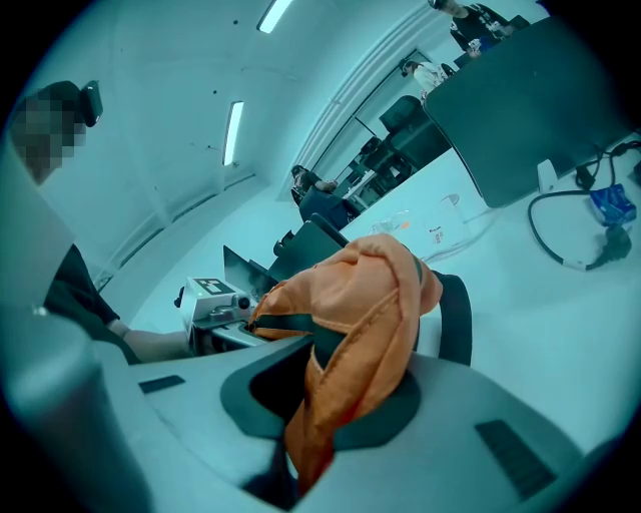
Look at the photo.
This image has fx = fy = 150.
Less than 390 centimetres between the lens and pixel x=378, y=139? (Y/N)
Y

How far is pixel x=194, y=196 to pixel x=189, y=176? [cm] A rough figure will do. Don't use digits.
Fifty-seven centimetres

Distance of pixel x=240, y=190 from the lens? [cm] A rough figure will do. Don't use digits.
Three hundred sixteen centimetres

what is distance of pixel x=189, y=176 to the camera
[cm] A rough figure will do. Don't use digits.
Two hundred nine centimetres

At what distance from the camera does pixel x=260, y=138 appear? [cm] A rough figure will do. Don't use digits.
Two hundred seventy-one centimetres

